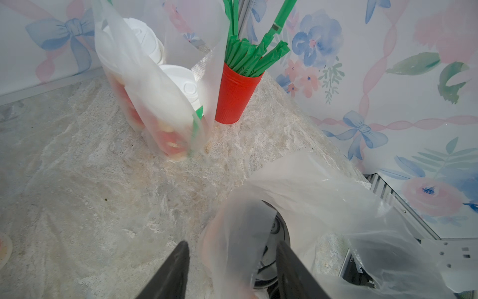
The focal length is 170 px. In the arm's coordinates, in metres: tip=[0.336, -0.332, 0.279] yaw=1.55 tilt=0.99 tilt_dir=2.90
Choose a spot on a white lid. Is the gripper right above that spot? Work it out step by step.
White lid: pixel (181, 75)
Spot straight below the gripper: (191, 246)
Error right in the image ≈ -0.054 m
Error up in the image ≈ 0.196 m
Image right, in the arm's axes = (cos(yaw), sin(yaw)) = (cos(1.55), sin(1.55)) = (0.021, 1.000)
Image up, in the arm's axes = (-sin(yaw), cos(yaw)) = (-1.000, 0.021)
Move = error right × image right + error up × image up = -0.054 × (0.021, 1.000) + 0.196 × (-1.000, 0.021) = (-0.197, -0.050) m
Goal = tip + move = (0.336, -0.332) + (-0.197, -0.050) = (0.139, -0.382) m
Distance to move = √((-0.197)² + (-0.050)²) = 0.203 m
Lined up (within 0.02 m)? 0.203 ≥ 0.02, so no
